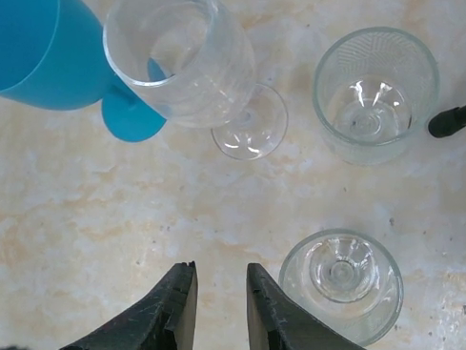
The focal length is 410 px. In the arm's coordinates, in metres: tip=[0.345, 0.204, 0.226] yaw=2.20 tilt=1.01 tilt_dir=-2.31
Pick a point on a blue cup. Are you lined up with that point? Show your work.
Blue cup: pixel (25, 30)
Where the gripper would land if it went straight down: (295, 264)
Gap right in the picture ≈ -0.163 m
Gap up in the picture ≈ 0.160 m
Picture right, in the arm's axes = (cos(yaw), sin(yaw)) = (cos(2.20), sin(2.20)) = (-0.589, 0.808)
Picture up, in the arm's axes = (-sin(yaw), cos(yaw)) = (-0.808, -0.589)
Move = gap right × picture right + gap up × picture up = -0.163 × (-0.589, 0.808) + 0.160 × (-0.808, -0.589) = (-0.033, -0.226) m
New position = tip + move = (0.345, 0.204) + (-0.033, -0.226) = (0.312, -0.022) m
Distance to move = √((-0.033)² + (-0.226)²) = 0.228 m
Lined up (within 0.02 m)? 0.228 ≥ 0.02, so no
